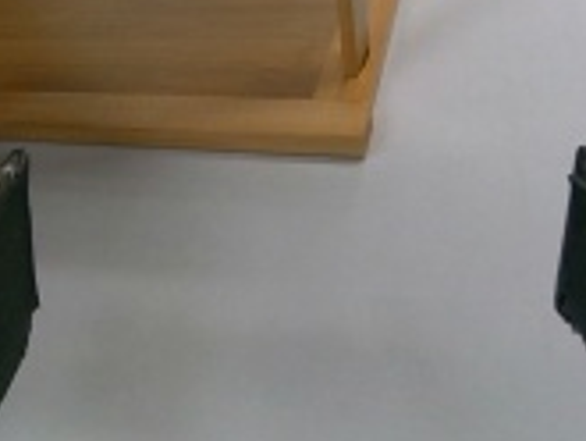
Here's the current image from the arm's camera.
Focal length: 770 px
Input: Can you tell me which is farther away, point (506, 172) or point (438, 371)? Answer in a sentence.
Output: Point (506, 172) lies farther out.
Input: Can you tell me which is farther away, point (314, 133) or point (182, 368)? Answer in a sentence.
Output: Point (314, 133) lies farther out.
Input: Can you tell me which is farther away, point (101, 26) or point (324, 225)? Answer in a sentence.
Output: Point (101, 26) lies farther out.
